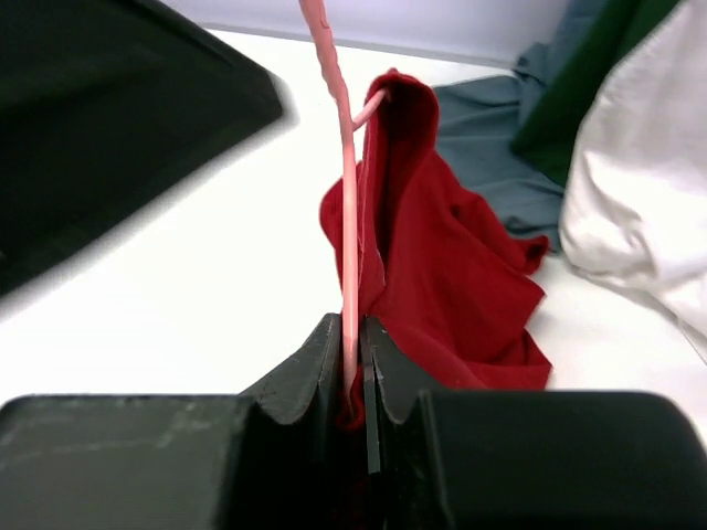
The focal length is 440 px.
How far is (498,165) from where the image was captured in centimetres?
48.8

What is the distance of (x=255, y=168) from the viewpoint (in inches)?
21.39

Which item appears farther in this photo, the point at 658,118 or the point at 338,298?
the point at 338,298

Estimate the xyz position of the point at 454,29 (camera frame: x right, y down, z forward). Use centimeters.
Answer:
(13.8, -30.8, 56.8)

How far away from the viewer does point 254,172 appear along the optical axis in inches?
21.29

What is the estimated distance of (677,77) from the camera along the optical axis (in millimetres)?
323

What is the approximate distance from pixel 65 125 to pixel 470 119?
50.6cm

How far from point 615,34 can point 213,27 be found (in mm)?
574

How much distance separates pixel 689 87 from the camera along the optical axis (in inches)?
12.82

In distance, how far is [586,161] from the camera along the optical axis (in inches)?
15.39

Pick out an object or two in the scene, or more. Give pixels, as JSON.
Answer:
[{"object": "hanger", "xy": [348, 221]}]

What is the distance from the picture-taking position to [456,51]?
23.23 inches

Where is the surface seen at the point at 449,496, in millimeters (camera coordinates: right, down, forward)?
(7, 18, 32)

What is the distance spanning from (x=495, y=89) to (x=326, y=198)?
0.25 meters

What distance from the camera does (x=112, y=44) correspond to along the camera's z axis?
0.08m

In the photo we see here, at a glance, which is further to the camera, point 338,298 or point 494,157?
point 494,157

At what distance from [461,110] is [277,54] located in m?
0.28

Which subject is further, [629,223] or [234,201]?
[234,201]
